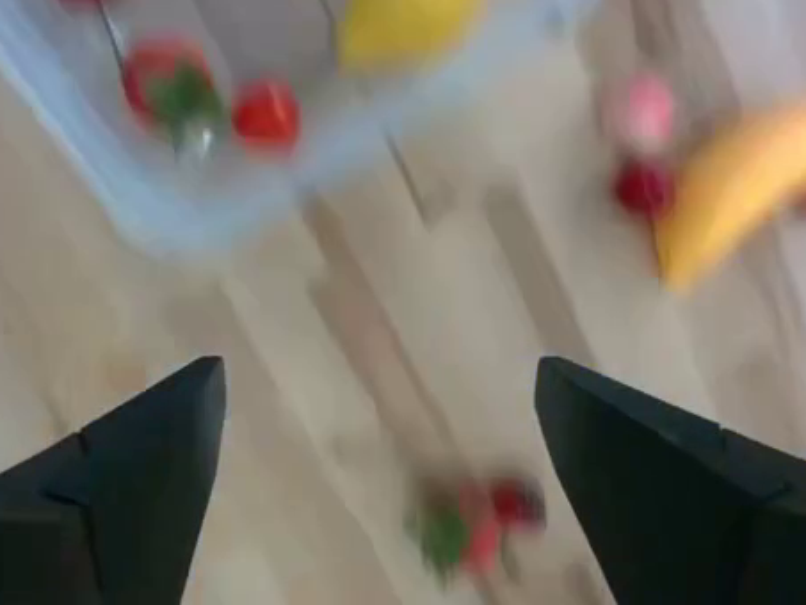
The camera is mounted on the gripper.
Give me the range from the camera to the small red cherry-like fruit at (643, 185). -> 24.3 centimetres
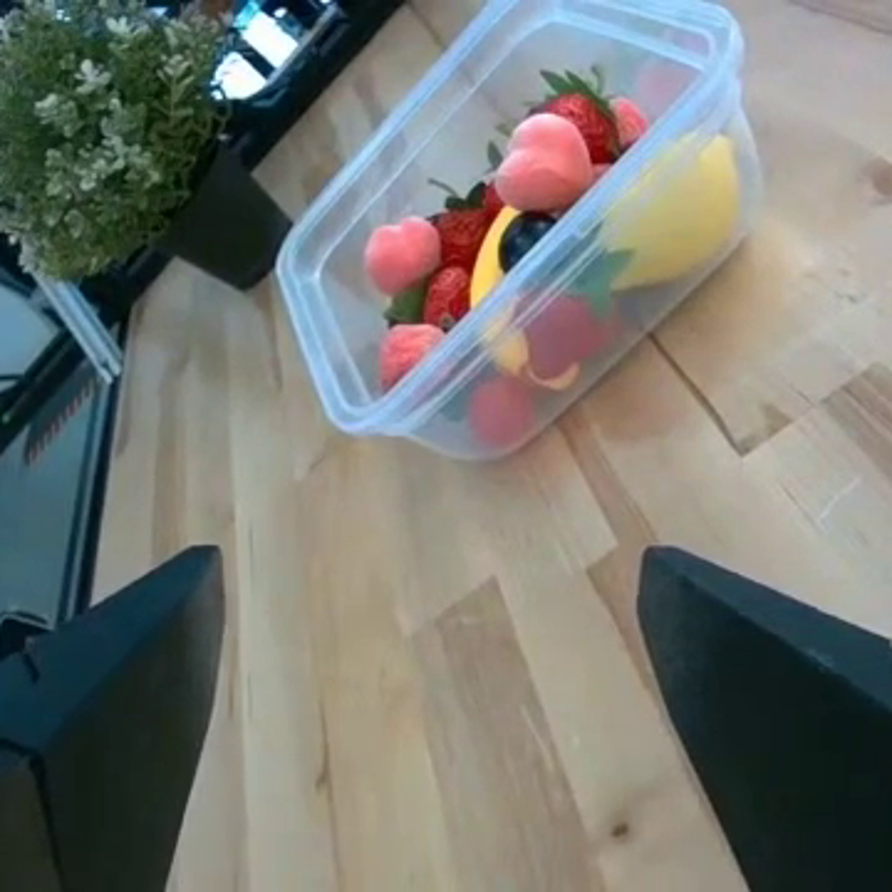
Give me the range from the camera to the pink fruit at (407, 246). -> 34.7 centimetres
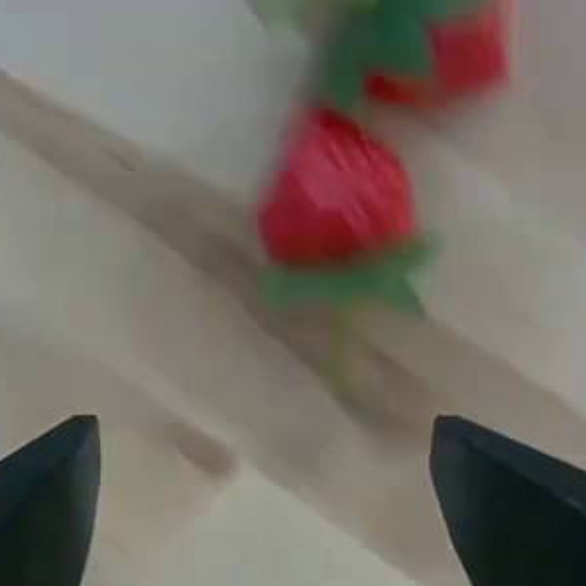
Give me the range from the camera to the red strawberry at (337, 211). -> 11.9 centimetres
